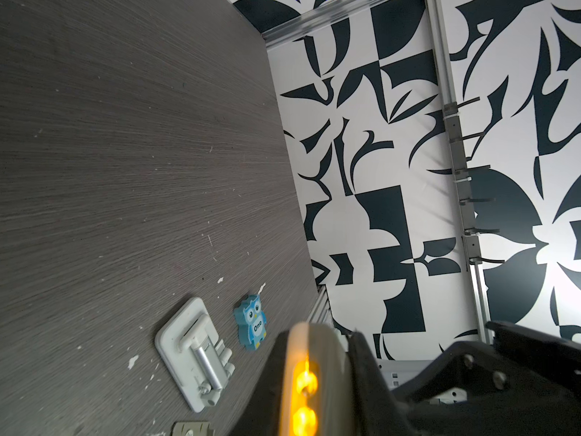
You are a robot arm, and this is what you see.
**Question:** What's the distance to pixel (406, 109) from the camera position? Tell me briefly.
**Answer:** The camera is 62.2 cm from pixel (406, 109).

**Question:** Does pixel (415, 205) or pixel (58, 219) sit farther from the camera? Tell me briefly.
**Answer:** It would be pixel (415, 205).

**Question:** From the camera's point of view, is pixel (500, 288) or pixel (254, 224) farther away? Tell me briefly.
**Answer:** Pixel (500, 288), it's more distant.

